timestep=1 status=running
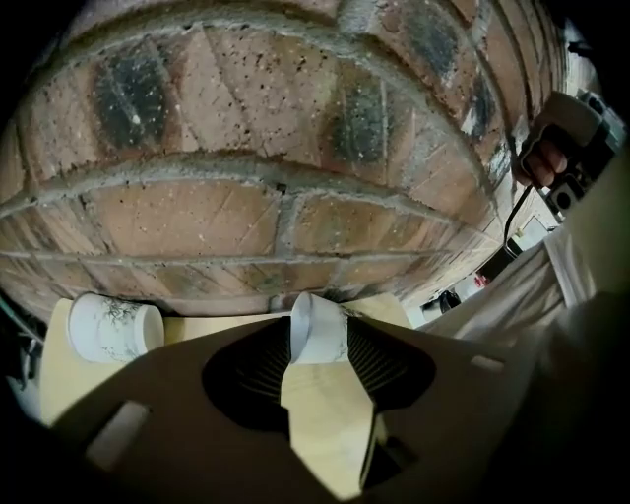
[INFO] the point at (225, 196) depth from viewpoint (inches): 3.0
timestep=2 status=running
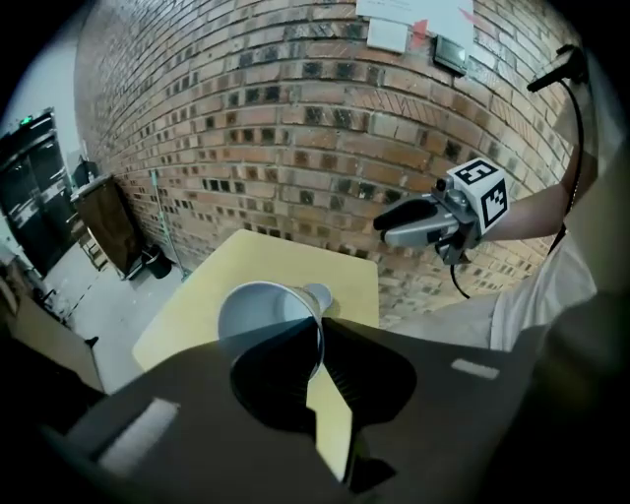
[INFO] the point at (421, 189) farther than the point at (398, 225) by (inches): 6.9
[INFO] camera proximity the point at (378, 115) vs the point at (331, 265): point at (378, 115)
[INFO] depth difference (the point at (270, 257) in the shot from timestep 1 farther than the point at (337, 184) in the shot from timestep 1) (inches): 1.7
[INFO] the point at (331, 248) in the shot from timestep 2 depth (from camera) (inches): 22.9
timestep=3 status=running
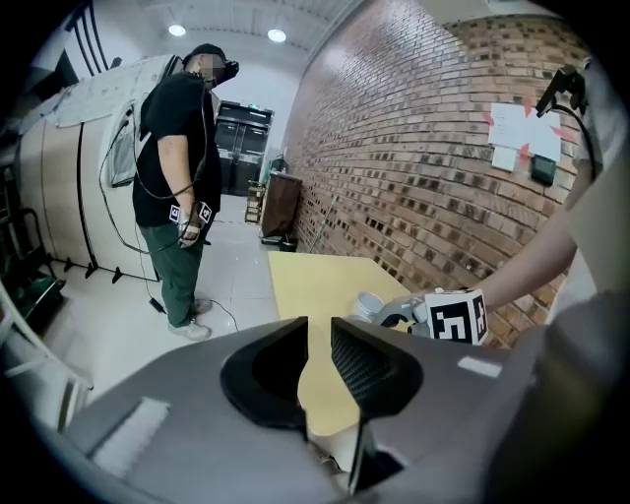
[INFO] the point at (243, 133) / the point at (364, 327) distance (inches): 226.2
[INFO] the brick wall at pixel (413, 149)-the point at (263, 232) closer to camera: brick wall at pixel (413, 149)
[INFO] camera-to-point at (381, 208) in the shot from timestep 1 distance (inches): 4.7
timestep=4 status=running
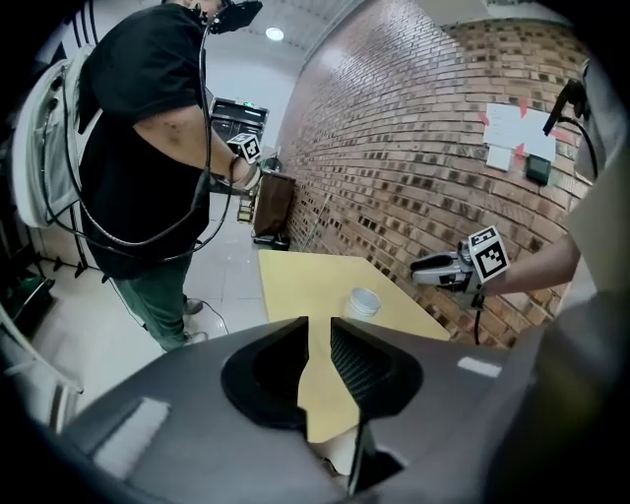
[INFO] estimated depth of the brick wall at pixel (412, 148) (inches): 24.1
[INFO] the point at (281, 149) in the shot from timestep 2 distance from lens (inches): 15.2
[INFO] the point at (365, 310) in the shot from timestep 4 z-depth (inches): 12.0
